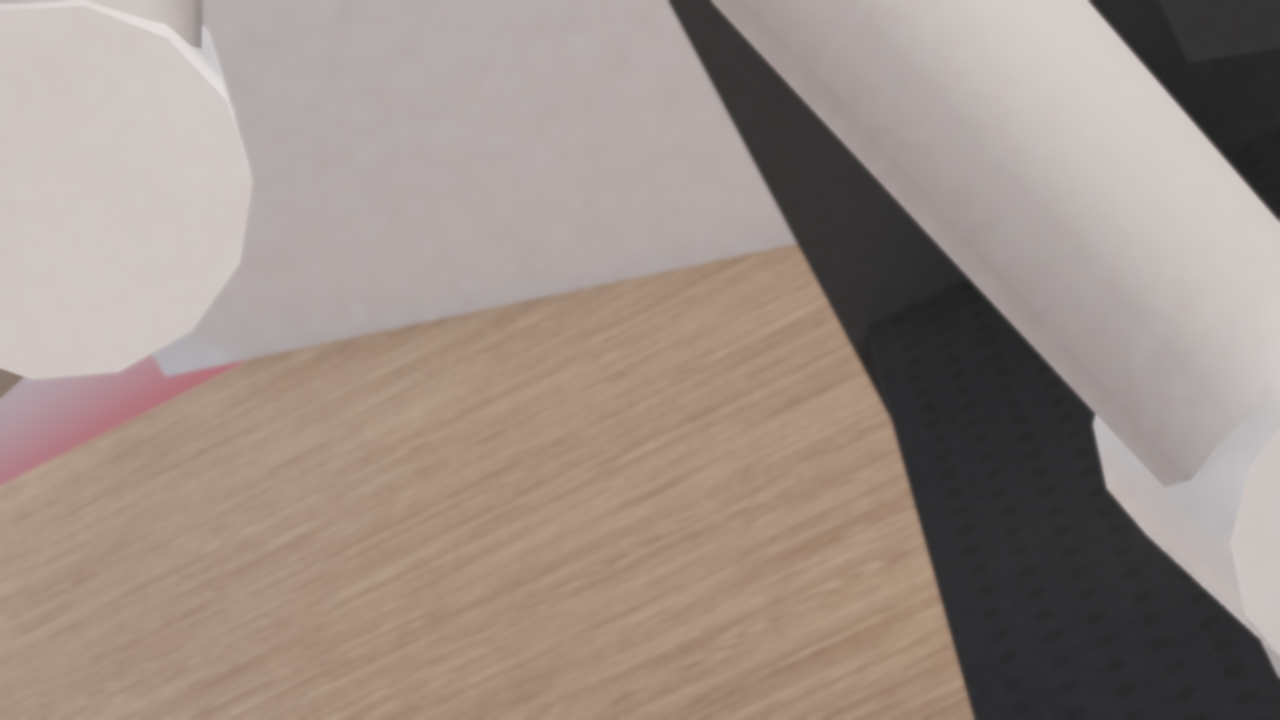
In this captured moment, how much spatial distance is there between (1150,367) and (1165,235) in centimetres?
3.0

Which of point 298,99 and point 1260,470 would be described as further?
point 298,99

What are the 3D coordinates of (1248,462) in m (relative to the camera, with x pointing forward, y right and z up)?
(0.577, 0.130, -0.022)

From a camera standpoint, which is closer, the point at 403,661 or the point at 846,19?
the point at 846,19

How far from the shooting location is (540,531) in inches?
148.44

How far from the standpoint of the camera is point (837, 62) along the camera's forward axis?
1.817 ft

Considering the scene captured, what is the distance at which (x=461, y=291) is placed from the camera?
475.3cm

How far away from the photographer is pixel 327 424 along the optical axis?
4625mm

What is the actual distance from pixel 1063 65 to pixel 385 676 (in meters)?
3.113

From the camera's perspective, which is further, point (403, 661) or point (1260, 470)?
point (403, 661)

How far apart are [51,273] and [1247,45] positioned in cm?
57.8

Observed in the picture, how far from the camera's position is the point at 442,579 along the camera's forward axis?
3.794m

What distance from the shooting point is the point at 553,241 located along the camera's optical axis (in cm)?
455.6

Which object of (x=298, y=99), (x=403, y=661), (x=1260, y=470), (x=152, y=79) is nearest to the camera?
(x=152, y=79)

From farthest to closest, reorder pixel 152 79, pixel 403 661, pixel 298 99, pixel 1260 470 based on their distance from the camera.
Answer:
1. pixel 298 99
2. pixel 403 661
3. pixel 1260 470
4. pixel 152 79

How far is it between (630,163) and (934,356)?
3.095 meters

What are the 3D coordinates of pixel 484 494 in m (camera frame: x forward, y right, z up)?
(3.993, -0.231, -0.199)

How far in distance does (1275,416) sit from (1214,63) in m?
0.756

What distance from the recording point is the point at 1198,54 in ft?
3.335

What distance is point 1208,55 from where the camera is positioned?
1.014 metres

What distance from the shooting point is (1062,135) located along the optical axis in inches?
22.03

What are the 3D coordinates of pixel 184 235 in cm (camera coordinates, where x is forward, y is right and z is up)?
(54.8, -9.3, 2.5)

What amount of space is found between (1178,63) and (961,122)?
77.8cm
